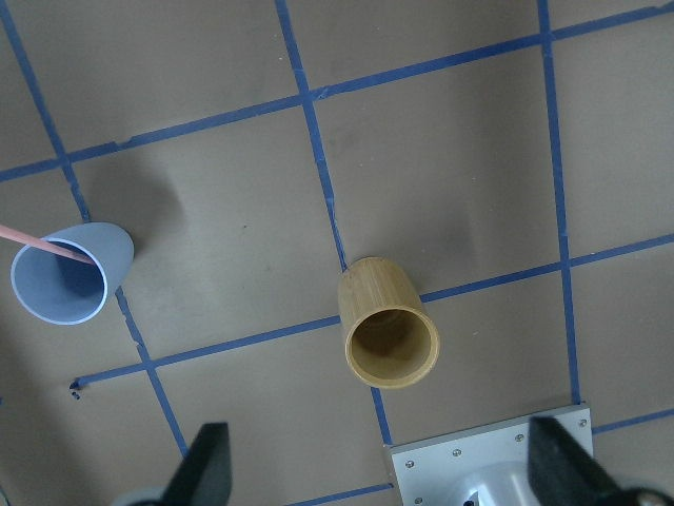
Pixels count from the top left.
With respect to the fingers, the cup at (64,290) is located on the left.
